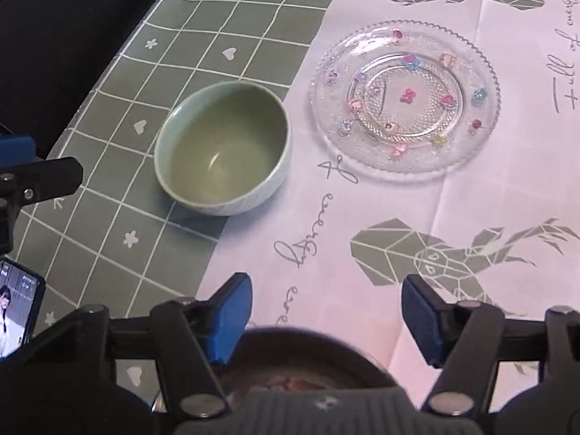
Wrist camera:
[request] If an object sitting exactly at the photo's centre swapped places with the phone, which way would the phone move, right or left?
[reply] right
[request] With columns numbered from the left edge, is the column shift that would bring the phone to the centre negative or positive?
[reply] positive
[request] Would it be wrong to say the small plate located at [405, 95] is in the right half of the picture?
[reply] no
